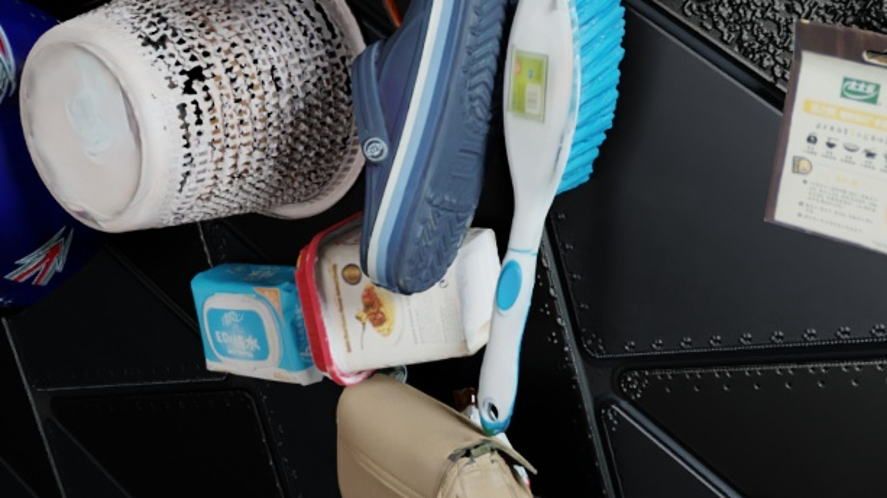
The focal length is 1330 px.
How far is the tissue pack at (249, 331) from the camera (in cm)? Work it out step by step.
Endpoints: (193, 278), (321, 380)
Real size ≈ 13.6 cm
Apparent size = √((321 − 193)² + (380 − 278)²) = 164 px
Distance from the camera = focal length × real size ÷ apparent size = 1330 × 13.6 ÷ 164 = 110.3 cm
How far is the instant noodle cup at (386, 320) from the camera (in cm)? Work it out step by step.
Endpoints: (294, 274), (500, 273)
Real size ≈ 15.1 cm
Apparent size = √((500 − 294)² + (274 − 273)²) = 206 px
Distance from the camera = focal length × real size ÷ apparent size = 1330 × 15.1 ÷ 206 = 97.5 cm
